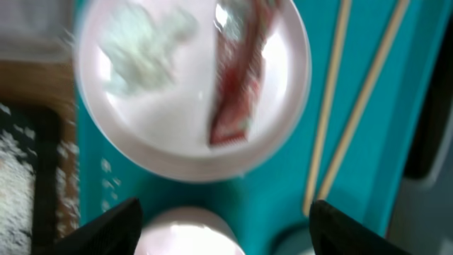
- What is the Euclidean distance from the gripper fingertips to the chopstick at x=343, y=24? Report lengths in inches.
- 7.5 inches.
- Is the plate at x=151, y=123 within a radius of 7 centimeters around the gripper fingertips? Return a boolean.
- False
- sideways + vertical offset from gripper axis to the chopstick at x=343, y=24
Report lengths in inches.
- Right by 4.0 inches / up by 2.6 inches.
